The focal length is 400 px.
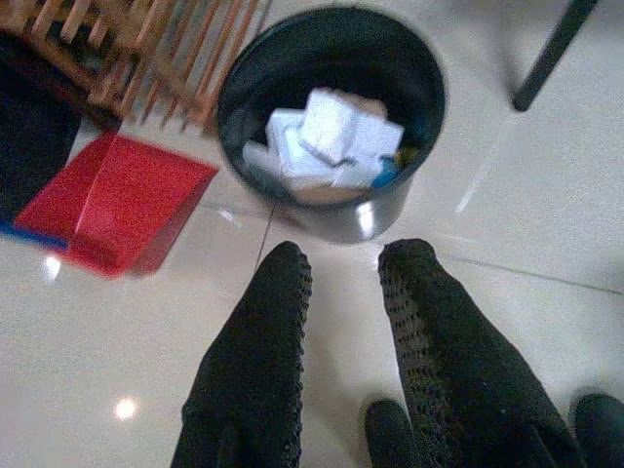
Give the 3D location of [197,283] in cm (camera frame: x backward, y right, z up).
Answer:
(-70.4, -20.8, -8.8)

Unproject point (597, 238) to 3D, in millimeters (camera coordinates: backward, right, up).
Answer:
(-608, 433, -8)

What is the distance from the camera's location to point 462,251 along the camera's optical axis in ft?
2.091

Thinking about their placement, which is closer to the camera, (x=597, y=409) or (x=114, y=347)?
(x=597, y=409)

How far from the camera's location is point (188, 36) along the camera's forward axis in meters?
0.827

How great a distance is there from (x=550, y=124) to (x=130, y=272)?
2.421 feet

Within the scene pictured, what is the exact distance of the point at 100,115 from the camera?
0.787 m

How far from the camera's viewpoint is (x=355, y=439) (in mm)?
600

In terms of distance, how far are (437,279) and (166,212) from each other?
2.369 ft

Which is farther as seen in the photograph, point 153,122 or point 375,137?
point 153,122

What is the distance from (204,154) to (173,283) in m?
0.253

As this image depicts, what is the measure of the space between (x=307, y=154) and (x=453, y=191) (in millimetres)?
265

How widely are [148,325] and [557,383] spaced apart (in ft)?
2.149

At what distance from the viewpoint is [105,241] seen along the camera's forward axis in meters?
0.740

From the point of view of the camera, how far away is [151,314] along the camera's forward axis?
703mm

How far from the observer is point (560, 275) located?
605mm

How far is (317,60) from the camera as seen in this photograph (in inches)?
20.99

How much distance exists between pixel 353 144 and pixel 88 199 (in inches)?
21.22

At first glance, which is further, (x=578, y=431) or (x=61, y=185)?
(x=61, y=185)

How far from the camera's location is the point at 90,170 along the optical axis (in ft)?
2.525

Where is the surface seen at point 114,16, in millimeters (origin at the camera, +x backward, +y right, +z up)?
(-478, -242, 262)
